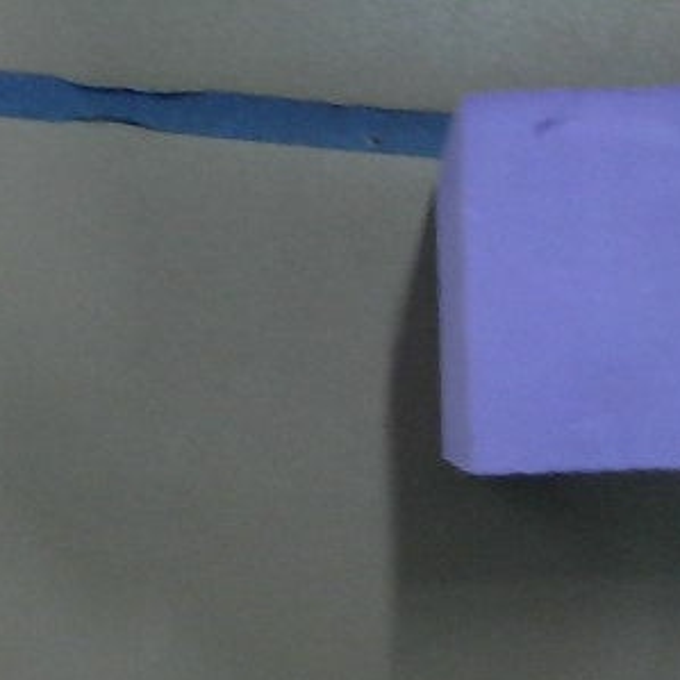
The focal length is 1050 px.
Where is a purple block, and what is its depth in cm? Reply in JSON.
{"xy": [647, 249], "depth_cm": 16.1}
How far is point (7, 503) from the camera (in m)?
0.22
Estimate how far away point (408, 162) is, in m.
0.22
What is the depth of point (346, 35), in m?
0.22
